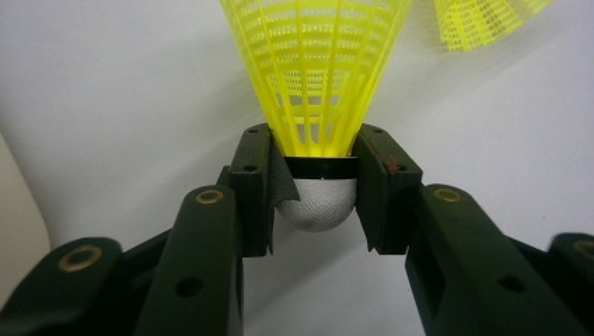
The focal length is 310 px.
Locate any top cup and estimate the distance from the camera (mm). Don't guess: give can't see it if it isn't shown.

can't see it

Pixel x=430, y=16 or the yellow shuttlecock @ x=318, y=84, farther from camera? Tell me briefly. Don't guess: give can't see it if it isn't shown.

Of pixel x=430, y=16 and the yellow shuttlecock @ x=318, y=84, the one with the larger depth is pixel x=430, y=16.

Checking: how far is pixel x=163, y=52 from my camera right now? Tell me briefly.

In this image, the depth of pixel x=163, y=52 is roughly 131 mm.

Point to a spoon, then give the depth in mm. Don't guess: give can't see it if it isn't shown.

can't see it

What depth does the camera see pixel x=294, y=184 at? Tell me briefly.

Seen from the camera, pixel x=294, y=184 lies at a depth of 95 mm.

